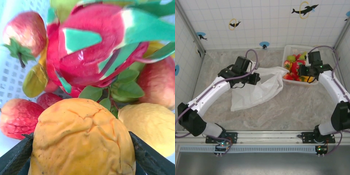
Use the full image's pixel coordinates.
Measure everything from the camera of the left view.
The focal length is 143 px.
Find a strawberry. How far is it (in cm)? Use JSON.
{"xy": [18, 116], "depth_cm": 16.8}
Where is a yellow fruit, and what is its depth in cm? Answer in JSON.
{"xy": [151, 127], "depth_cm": 12.3}
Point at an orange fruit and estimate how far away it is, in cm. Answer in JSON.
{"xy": [82, 140], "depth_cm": 6.9}
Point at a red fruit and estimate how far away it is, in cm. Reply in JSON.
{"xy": [166, 82], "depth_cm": 15.0}
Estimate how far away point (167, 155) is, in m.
0.124
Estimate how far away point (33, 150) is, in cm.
7.9
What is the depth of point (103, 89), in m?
0.182
